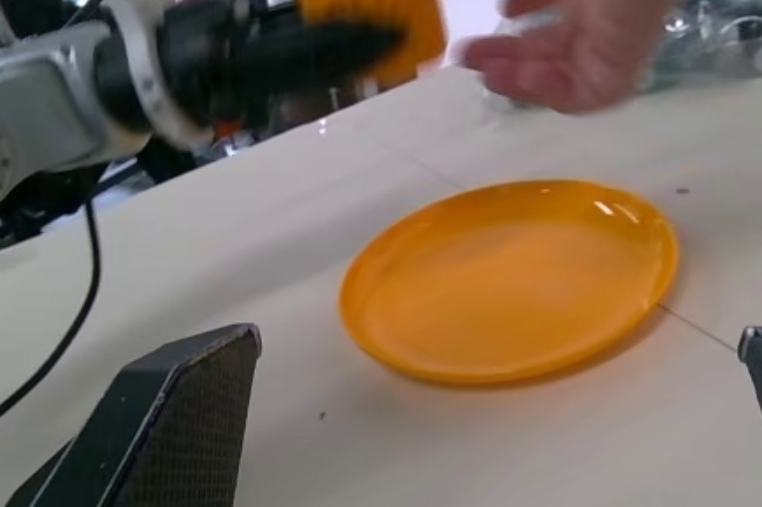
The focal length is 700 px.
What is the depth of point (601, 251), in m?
0.410
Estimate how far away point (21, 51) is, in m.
0.311
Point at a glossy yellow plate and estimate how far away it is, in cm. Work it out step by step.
Pixel: (508, 283)
Opposite edges: (344, 319), (677, 245)
Size in pixels = √((677 - 344)² + (319 - 245)²) = 341 px
Physical size ≈ 18.9 cm
Depth = focal length × physical size / size in pixels = 700 × 18.9 / 341 = 38.8 cm
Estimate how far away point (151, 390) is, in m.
0.071
